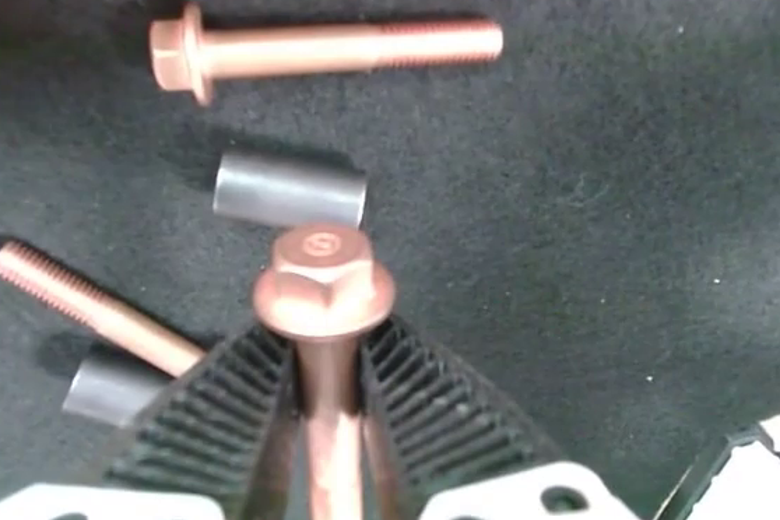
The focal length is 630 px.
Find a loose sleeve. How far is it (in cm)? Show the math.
Position in the image: (290, 192)
Opposite edges: (216, 182), (366, 202)
Apparent size = √((366 - 216)² + (202 - 182)²) = 151 px
Actual size ≈ 3.7 cm
Depth = focal length · actual size / apparent size = 630 · 3.7 / 151 = 15.4 cm
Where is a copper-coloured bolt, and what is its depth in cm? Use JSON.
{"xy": [322, 290], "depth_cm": 9.9}
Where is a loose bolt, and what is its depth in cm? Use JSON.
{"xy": [322, 45], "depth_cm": 14.3}
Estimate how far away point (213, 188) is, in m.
0.166
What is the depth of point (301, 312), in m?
0.101
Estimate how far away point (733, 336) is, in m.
0.192
